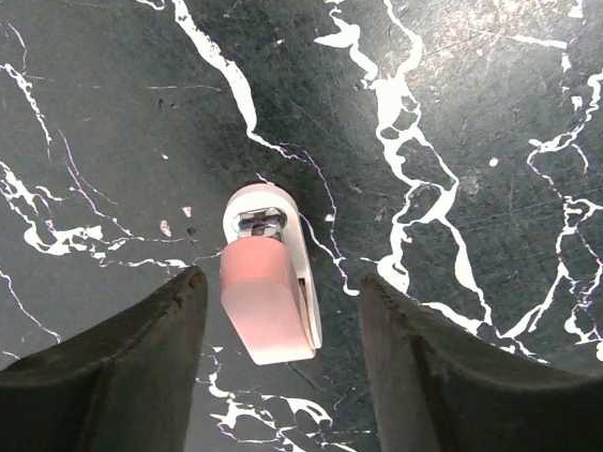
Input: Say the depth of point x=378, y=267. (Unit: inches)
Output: Roughly 7.4 in.
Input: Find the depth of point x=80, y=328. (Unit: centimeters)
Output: Roughly 20.1 cm.
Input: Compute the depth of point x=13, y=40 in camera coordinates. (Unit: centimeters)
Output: Roughly 14.0 cm.
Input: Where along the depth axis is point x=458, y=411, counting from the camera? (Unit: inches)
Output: Roughly 2.5 in.
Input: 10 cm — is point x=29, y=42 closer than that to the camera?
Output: No.
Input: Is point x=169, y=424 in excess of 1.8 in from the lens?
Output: Yes.
